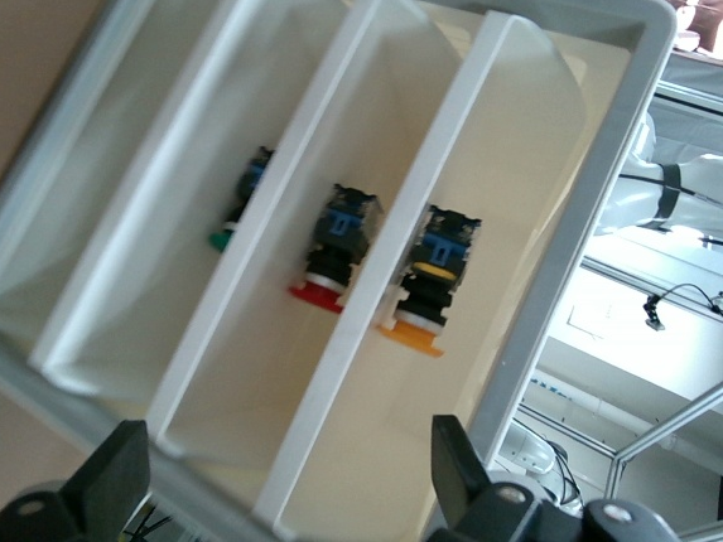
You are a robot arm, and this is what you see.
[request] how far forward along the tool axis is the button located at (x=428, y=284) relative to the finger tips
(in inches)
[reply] 4.1 inches along the approach axis.
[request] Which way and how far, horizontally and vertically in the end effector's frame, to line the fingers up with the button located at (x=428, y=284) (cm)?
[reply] It's 6.7 centimeters right and 3.2 centimeters up.
